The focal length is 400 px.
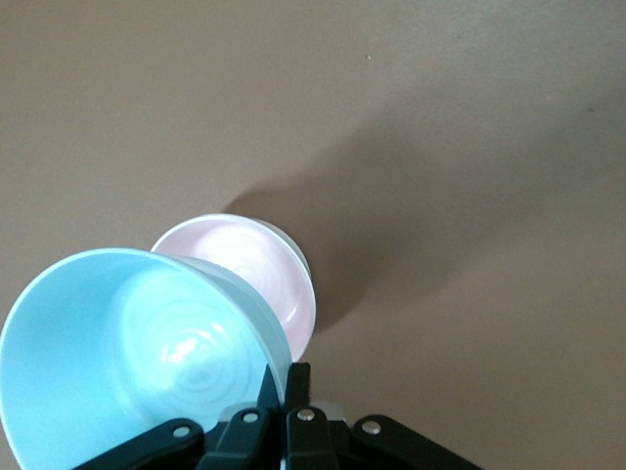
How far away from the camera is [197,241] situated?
0.853ft

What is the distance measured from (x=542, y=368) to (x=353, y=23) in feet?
0.870

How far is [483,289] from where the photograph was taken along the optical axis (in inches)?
10.63

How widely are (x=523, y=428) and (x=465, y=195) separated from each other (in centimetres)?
17.6

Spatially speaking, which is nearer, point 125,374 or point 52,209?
point 125,374

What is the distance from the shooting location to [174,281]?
18.3cm

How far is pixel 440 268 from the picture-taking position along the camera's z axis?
0.896 ft

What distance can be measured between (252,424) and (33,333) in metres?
0.110

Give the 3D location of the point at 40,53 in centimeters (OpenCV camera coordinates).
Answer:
(-20.0, -13.3, 29.1)

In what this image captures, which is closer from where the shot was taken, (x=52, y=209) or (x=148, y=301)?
(x=148, y=301)

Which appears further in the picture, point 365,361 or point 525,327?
point 365,361

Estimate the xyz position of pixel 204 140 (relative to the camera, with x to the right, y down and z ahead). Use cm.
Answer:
(-7.8, -6.7, 28.4)

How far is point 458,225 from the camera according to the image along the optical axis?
10.42 inches

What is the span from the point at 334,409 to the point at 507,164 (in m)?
0.197

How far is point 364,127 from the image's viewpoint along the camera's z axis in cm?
26.3

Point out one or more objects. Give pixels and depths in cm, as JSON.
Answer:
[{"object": "blue bowl", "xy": [180, 352], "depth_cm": 19.1}]

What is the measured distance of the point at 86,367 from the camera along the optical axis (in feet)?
0.596

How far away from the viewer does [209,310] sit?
0.186 meters
